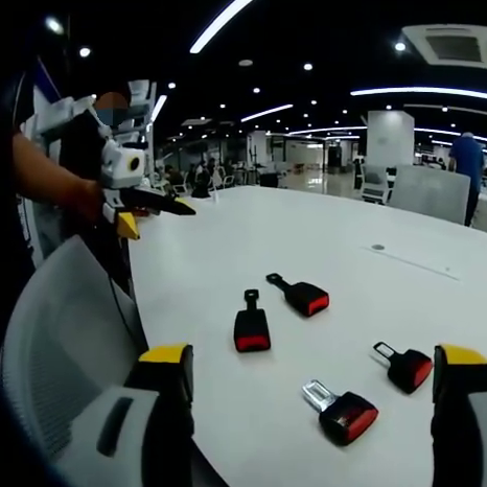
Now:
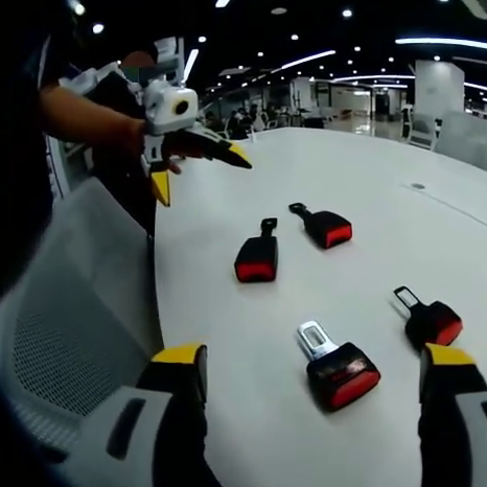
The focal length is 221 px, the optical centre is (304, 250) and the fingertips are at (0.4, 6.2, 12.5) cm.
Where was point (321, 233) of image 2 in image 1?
[303, 304]
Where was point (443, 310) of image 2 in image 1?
[416, 356]
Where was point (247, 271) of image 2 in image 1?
[245, 343]
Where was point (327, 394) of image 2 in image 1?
[340, 433]
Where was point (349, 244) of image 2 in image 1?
[327, 310]
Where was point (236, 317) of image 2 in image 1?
[243, 384]
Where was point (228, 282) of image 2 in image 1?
[228, 354]
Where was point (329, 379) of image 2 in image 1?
[340, 421]
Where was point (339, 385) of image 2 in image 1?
[348, 424]
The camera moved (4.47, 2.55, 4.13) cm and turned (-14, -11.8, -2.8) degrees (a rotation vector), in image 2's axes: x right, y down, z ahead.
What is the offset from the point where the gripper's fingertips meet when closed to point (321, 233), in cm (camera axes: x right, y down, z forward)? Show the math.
Match in image 1: (303, 304)
Lens distortion: small
Corrected for the turn = (303, 304) rotated by (14, 11.8, 2.8) degrees = (347, 250)
Shift in x = 347 - 321 = 26 px
Pixels from centre = 347 - 304 = 43 px
Depth = (focal length × move right - pixels from centre × move ahead) / shift = (221 × 4.47 - 43 × 4.13) / 26 = (987.87 - 177.59) / 26 = 810.28 / 26 = 31.2 cm
Right of the camera = (x - centre x) × depth / focal length = (321 - 304) × 31.2 / 221 = 2.4 cm
Down from the camera = (y - centre y) × depth / focal length = (233 - 250) × 31.2 / 221 = -2.4 cm
Offset = (right, down, depth) - fingertips = (2.4, -2.4, 31.2) - (0.4, 6.2, 12.5) = (2.0, -8.6, 18.7) cm
Would the fingertips close on that exact spot? no
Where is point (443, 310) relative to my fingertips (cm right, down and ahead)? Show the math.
Match in image 1: (416, 356)
Lens distortion: large, but it has little effect on this depth
Corrected for the turn = (416, 356) rotated by (14, 11.8, 2.8) degrees = (462, 311)
Shift in x = 462 - 443 = 19 px
Pixels from centre = 462 - 304 = 158 px
Depth = (focal length × move right - pixels from centre × move ahead) / shift = (221 × 4.47 - 158 × 4.13) / 19 = (987.87 - 652.54) / 19 = 335.33 / 19 = 17.6 cm
Right of the camera ≈ 13.3 cm
Down from the camera ≈ 5.8 cm
Offset = (right, down, depth) - fingertips = (13.3, 5.8, 17.6) - (0.4, 6.2, 12.5) = (12.9, -0.4, 5.1) cm
Would the fingertips close on that exact spot? no
